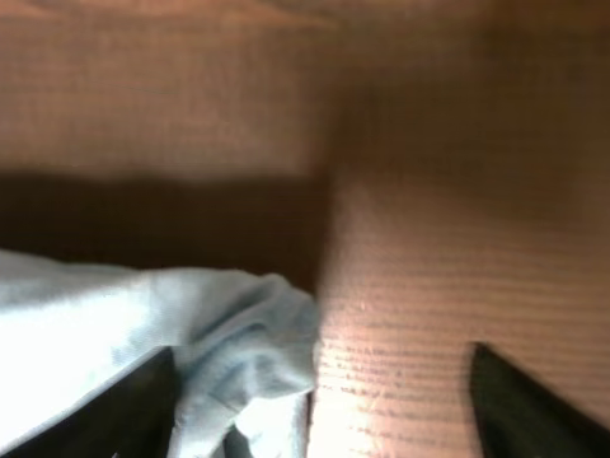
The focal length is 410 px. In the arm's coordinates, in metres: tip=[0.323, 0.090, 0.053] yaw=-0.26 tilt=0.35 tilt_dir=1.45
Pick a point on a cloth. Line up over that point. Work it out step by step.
Cloth: at (37, 326)
Where the gripper would land: (329, 304)
Offset right in the image ≈ -0.099 m
Offset up in the image ≈ -0.002 m
Image right, in the arm's axes = (cos(yaw), sin(yaw)) = (cos(-0.26), sin(-0.26)) = (0.966, -0.257)
Image up, in the arm's axes = (-sin(yaw), cos(yaw)) = (0.257, 0.966)
Move = offset right × image right + offset up × image up = -0.099 × (0.966, -0.257) + (-0.002) × (0.257, 0.966) = (-0.096, 0.024) m
Target = tip + move = (0.323, 0.090) + (-0.096, 0.024) = (0.227, 0.114) m
Length of the move = √((-0.096)² + 0.024²) = 0.099 m
Already lined up (within 0.02 m)? 0.099 ≥ 0.02, so no
